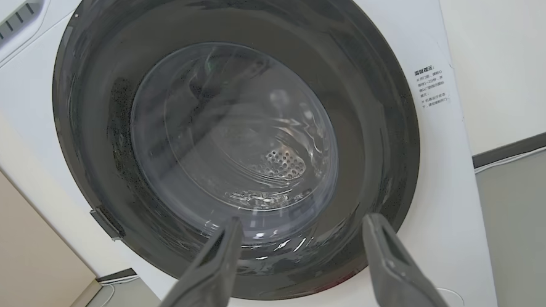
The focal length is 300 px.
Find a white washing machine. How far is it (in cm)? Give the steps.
Position in the image: (220, 82)
Edge pixels: (44, 167), (457, 95)
Size in the image = √((457 - 44)² + (167 - 95)²) = 419 px
Physical size ≈ 59.8 cm
Depth = focal length × physical size / size in the image = 300 × 59.8 / 419 = 42.8 cm
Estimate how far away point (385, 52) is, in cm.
30.7
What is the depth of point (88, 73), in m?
0.363
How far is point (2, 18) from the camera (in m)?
0.379
